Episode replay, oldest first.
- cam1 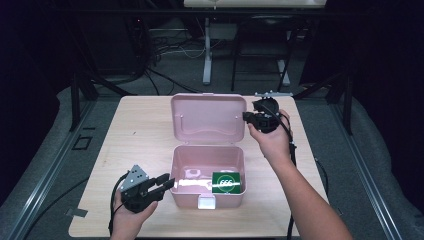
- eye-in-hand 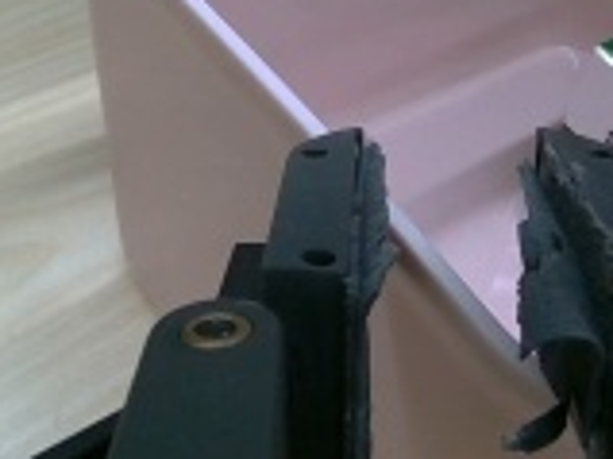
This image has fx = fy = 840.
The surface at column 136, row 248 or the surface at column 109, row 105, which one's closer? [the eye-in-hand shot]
The nearer one is the surface at column 109, row 105.
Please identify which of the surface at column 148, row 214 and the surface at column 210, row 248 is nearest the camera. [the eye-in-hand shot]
Closer: the surface at column 210, row 248
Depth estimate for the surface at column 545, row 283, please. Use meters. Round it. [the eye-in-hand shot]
About 0.09 m.
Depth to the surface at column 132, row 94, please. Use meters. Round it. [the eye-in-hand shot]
Around 0.18 m.
